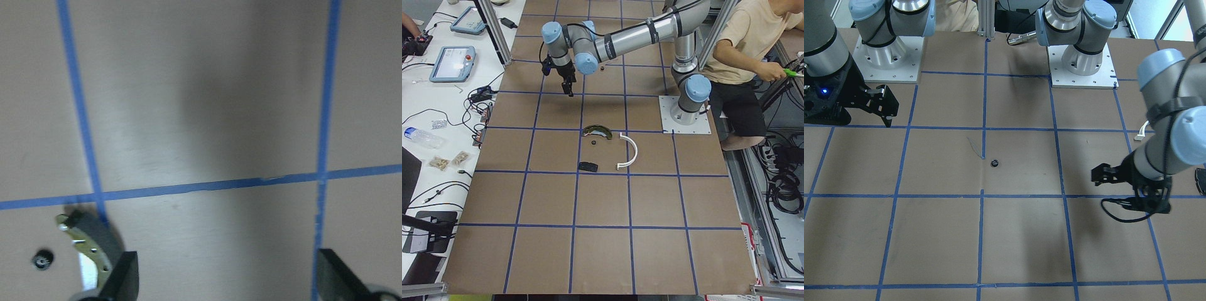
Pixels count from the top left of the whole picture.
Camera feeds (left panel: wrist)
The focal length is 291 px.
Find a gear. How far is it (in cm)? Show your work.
Pixel: (41, 259)
Opposite edges: (36, 268), (50, 250)
Size in the image = sqrt((50 - 36)^2 + (268 - 250)^2) = 23 px
Real size ≈ 2.5 cm
Distance = focal length * real size / size in the image = 291 * 2.5 / 23 = 31.6 cm
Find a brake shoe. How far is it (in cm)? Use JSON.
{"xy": [88, 235], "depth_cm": 29.1}
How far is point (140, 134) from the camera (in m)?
0.283
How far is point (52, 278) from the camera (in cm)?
33.8
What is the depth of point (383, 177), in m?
0.302
